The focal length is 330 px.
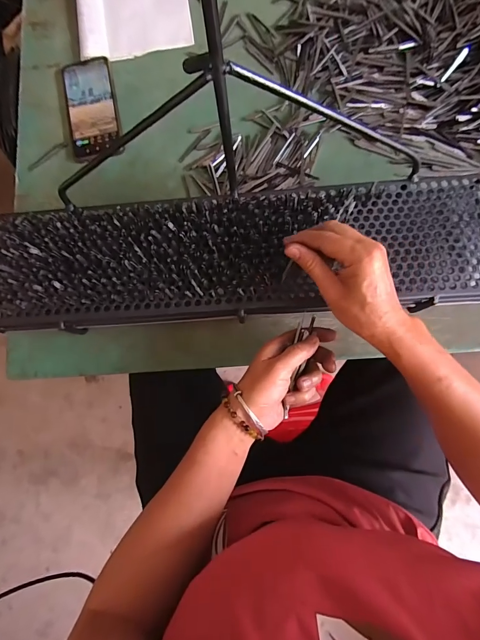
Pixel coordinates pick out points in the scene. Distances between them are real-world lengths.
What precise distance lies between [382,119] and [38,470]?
4.110 feet

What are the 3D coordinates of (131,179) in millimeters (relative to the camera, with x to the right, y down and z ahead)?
(-159, -205, 481)

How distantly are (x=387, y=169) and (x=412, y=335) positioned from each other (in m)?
0.282

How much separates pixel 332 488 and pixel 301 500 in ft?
0.135

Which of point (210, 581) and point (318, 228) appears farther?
point (318, 228)

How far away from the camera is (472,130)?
1.447 ft

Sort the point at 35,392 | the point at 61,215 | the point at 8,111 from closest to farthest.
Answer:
1. the point at 61,215
2. the point at 8,111
3. the point at 35,392

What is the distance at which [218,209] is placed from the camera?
1.226ft

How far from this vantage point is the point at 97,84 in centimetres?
50.2

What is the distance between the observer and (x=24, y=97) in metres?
0.517

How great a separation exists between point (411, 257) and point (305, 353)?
0.561ft

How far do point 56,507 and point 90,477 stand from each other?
122 mm

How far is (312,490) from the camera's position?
0.360 meters

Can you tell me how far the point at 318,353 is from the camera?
35.4cm

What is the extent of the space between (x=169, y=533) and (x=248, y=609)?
109 millimetres

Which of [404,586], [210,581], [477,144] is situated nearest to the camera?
[404,586]

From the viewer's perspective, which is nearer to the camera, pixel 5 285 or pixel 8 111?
pixel 5 285

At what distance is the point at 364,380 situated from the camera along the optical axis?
20.52 inches

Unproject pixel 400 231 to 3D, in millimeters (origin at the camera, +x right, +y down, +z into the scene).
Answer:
(185, -102, 378)

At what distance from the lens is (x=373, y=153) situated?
0.462m

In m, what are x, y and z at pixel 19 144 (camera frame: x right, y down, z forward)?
(-0.337, -0.267, 0.500)

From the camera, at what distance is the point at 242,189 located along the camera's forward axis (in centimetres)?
45.6

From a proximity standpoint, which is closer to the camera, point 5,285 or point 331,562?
point 331,562
